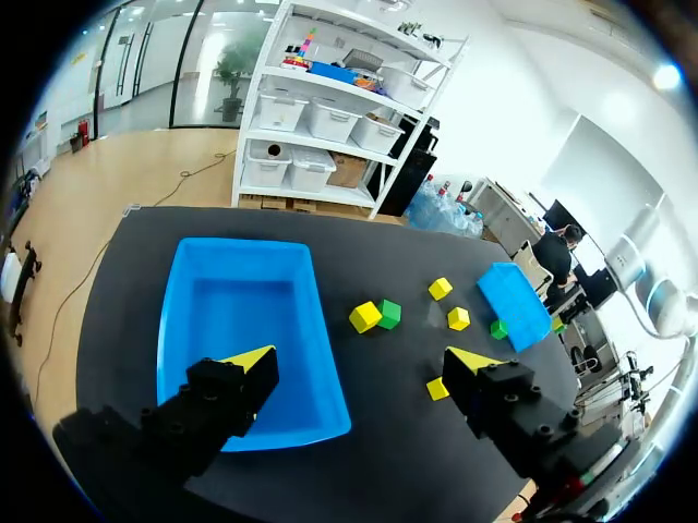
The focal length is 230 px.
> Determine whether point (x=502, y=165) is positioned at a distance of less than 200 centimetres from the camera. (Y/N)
N
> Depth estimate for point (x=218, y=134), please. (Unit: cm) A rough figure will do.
Looks like 190 centimetres.
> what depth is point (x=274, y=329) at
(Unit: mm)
Point (x=274, y=329) sits about 269 millimetres away.
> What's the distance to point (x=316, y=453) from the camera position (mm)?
187 millimetres from the camera.
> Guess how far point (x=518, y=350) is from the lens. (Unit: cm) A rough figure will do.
Estimated at 42 centimetres.
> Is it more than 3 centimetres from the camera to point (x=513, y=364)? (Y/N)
Y
